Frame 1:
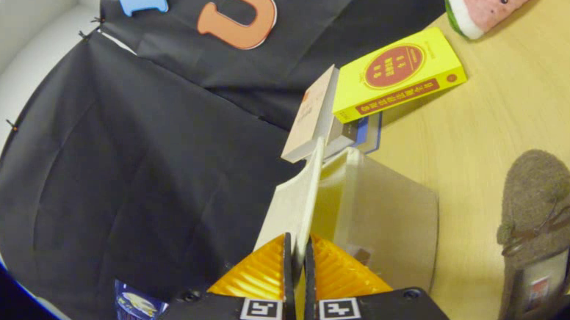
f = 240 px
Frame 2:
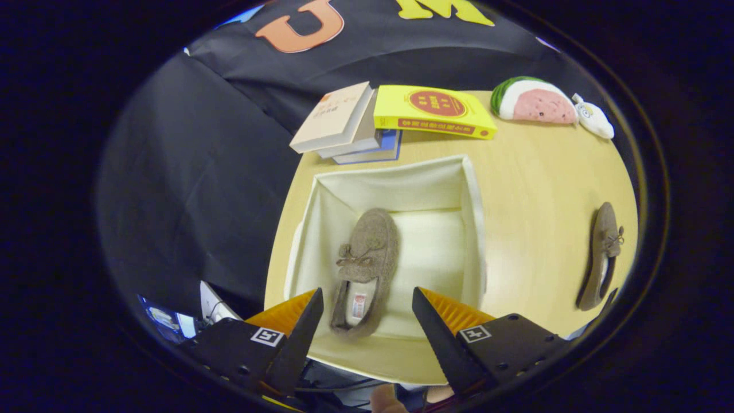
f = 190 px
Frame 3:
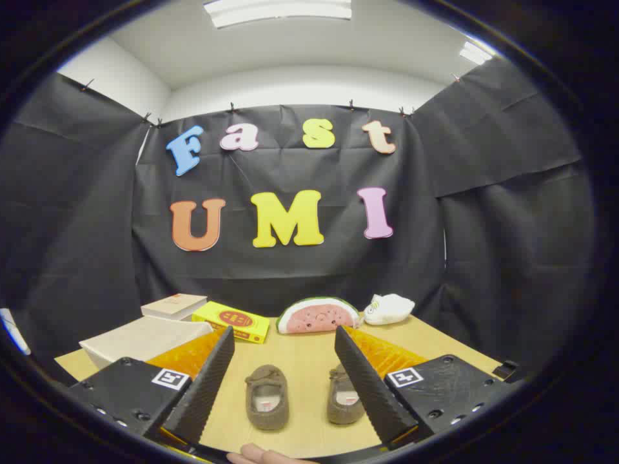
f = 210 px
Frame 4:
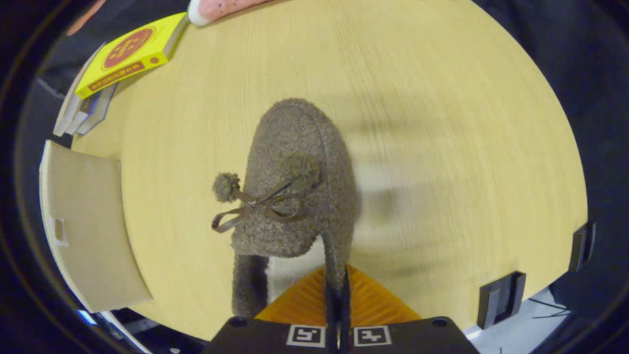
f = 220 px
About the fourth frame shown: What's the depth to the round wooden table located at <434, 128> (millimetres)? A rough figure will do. 196 mm
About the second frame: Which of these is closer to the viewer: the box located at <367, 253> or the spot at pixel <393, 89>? the box located at <367, 253>
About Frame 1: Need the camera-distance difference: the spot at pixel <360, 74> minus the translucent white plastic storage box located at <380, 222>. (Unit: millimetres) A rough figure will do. 259 mm
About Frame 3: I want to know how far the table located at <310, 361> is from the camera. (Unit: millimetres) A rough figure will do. 467 mm
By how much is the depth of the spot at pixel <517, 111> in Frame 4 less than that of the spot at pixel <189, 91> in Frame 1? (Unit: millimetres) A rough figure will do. 863 mm
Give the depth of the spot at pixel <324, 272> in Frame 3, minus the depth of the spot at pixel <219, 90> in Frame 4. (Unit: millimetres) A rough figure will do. 754 mm
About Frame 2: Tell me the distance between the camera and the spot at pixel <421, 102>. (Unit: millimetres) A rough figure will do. 335 mm
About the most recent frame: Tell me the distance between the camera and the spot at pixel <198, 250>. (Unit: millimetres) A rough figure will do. 201 mm
